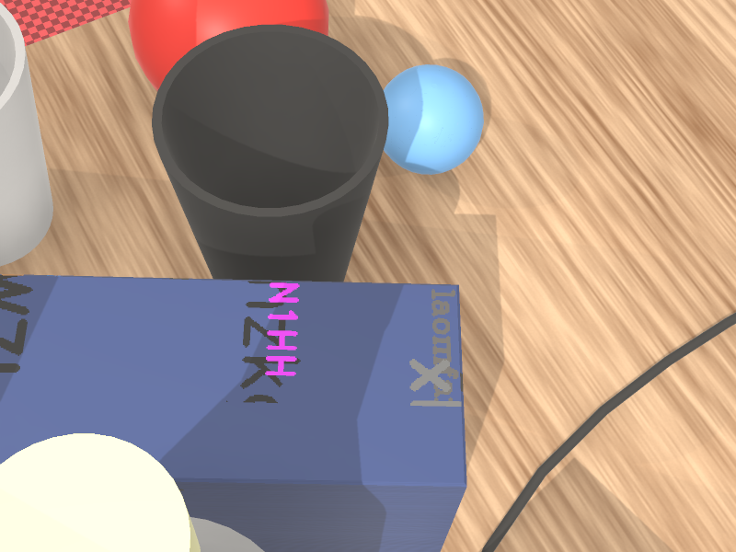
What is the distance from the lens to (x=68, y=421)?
29.2 centimetres

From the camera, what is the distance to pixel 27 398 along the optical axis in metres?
0.29

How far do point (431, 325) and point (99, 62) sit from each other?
0.23 meters

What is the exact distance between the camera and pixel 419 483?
28.9cm

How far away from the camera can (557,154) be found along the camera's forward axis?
1.485ft

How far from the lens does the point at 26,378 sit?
29.7 cm

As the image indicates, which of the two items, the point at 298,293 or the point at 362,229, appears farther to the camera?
the point at 362,229

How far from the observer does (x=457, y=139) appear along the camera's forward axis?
1.362ft

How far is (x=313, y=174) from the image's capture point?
1.330ft

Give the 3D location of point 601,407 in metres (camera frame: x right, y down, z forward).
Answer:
(0.084, 0.047, 0.397)

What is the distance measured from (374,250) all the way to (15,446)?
6.98 inches

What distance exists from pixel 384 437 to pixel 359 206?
84 mm

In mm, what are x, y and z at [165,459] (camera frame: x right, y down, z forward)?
(-53, 48, 288)

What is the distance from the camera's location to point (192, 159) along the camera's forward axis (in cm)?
37.1

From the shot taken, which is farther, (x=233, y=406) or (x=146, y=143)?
(x=146, y=143)

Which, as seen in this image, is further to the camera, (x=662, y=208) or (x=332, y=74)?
(x=662, y=208)

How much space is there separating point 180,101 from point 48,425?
11.5cm
